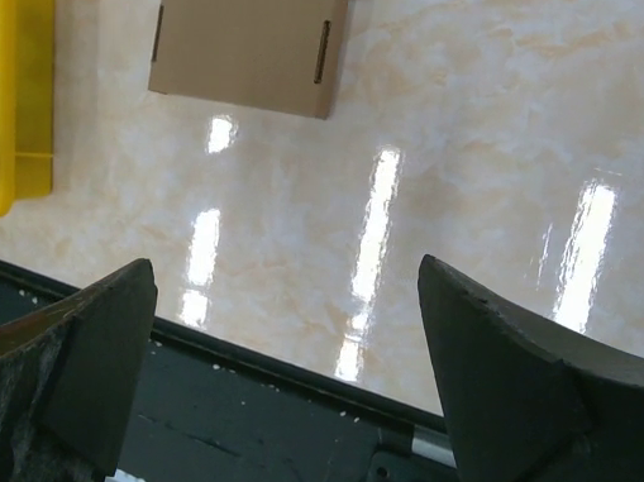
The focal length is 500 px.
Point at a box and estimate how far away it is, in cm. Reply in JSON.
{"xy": [251, 28], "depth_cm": 32.7}
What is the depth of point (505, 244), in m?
0.307
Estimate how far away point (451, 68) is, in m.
0.314
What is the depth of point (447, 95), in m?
0.315
